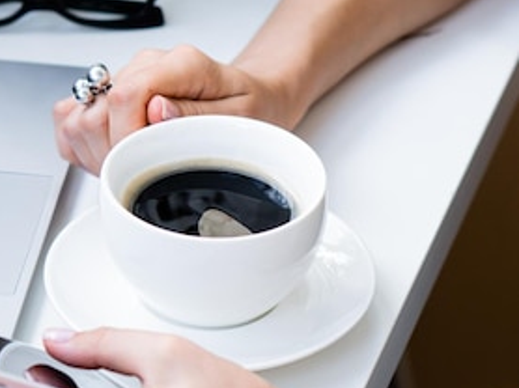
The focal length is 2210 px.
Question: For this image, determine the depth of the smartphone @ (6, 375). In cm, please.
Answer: Around 88.8 cm.

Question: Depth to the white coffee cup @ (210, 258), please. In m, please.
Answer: Around 1.003 m.

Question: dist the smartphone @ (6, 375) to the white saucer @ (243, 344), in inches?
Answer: Around 7.3 in.

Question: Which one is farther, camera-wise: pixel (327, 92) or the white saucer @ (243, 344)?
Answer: Pixel (327, 92).

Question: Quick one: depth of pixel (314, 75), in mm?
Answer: Around 1242 mm.

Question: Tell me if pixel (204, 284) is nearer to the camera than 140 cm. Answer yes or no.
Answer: Yes.

